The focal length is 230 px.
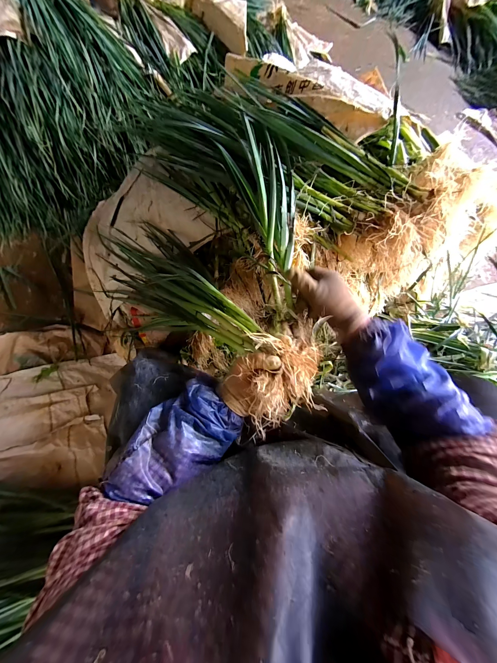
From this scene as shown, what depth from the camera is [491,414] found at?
41.4 cm

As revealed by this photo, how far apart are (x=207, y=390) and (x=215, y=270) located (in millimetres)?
318

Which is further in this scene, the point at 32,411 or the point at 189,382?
the point at 32,411

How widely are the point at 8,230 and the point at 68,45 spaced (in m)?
0.714

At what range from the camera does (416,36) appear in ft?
5.179

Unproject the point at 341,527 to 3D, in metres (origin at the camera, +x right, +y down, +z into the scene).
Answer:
(0.083, 0.174, 0.203)

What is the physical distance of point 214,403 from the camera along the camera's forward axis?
1.108 ft

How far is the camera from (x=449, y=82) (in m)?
1.375

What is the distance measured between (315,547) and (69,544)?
0.256m

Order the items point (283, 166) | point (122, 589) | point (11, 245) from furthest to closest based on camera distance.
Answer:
1. point (11, 245)
2. point (283, 166)
3. point (122, 589)

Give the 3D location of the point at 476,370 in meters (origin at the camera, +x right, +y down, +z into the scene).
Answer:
(0.681, 0.116, 0.684)

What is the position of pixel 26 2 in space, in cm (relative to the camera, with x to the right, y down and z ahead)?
(-77.8, -115.5, 80.2)

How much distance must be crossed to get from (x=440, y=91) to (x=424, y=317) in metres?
1.582

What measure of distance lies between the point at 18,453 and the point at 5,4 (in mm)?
1503

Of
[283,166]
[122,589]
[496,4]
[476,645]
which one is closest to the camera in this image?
[476,645]

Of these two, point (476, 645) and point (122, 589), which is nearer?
point (476, 645)

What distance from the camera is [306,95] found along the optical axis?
1.672ft

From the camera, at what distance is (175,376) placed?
42.0cm

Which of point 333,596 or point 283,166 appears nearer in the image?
point 333,596

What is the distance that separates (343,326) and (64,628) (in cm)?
37.7

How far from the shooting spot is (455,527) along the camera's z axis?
162mm

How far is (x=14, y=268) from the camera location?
91.7cm

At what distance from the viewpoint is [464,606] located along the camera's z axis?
0.129 m
